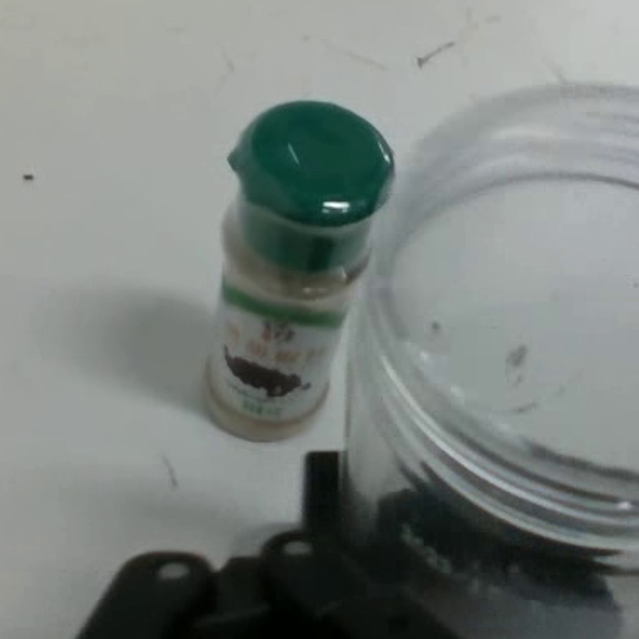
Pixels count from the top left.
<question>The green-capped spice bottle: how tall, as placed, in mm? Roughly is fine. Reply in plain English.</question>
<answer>It stands 103 mm high.</answer>
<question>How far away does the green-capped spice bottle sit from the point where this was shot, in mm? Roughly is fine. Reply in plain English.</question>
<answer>It's about 229 mm away.</answer>
